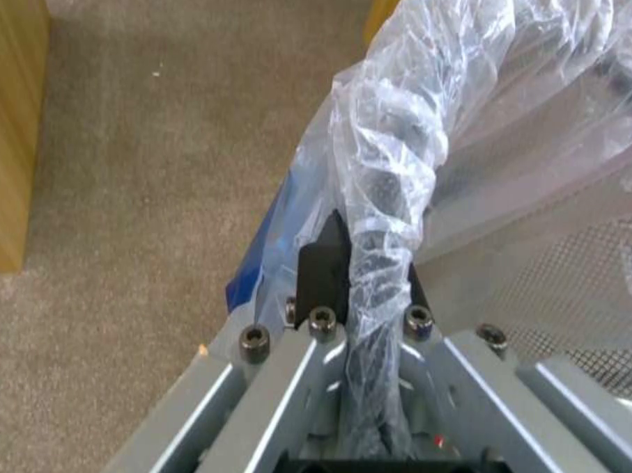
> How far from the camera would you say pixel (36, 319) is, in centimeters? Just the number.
41.7
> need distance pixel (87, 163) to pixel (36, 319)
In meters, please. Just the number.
0.194
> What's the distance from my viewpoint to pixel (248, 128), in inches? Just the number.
25.2
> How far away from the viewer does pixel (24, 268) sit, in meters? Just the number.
0.438
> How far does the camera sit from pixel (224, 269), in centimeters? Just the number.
51.0
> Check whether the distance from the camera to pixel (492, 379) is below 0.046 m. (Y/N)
N
